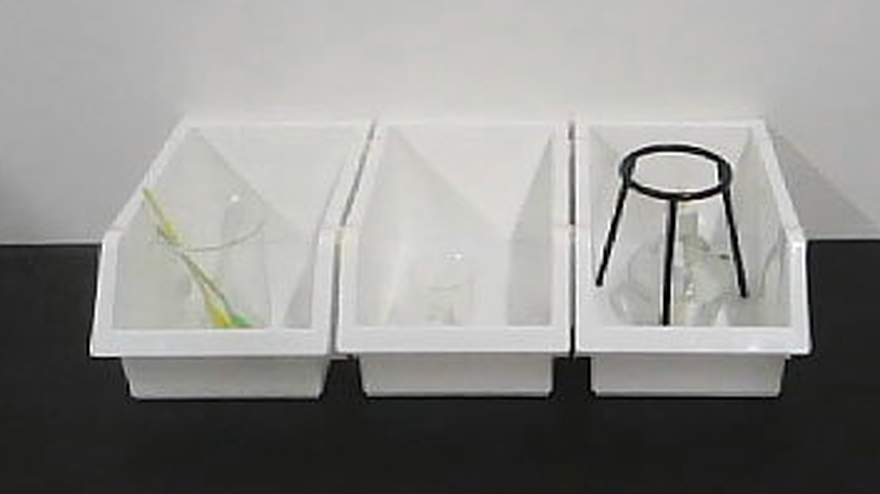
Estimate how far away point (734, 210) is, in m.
0.999
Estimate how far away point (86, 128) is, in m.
0.997
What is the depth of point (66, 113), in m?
0.991
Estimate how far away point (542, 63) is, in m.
0.972
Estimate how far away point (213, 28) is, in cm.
95.3
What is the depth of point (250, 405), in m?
0.840
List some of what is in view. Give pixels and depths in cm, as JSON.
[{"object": "clear glass flask", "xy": [704, 293], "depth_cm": 92.0}, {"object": "small clear glass beaker", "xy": [442, 275], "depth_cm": 97.0}, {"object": "black wire tripod stand", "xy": [719, 190], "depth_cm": 98.8}, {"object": "clear beaker with yellow stick", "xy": [223, 260], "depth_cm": 99.0}]
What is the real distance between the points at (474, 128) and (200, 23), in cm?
22.8
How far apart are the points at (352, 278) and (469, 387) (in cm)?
11.1
